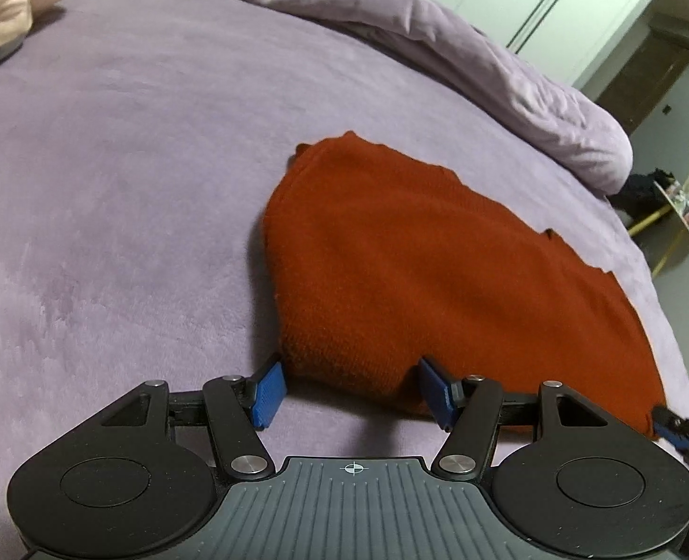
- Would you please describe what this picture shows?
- A folded rust-red piece of fabric, perhaps a garment, lies on a soft pale purple surface in front of a black and grey gripper with blue-tipped fingers.
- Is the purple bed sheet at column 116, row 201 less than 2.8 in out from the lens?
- No.
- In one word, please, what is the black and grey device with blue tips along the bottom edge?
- Gripper
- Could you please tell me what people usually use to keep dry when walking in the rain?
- An umbrella or raincoat
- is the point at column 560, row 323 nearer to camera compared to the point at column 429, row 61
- Yes.
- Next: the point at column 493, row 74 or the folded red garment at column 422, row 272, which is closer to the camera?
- The folded red garment.
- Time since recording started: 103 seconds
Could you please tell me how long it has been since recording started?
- 103 seconds
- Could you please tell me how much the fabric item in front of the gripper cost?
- I'm sorry, but I can't tell its price from a photo.
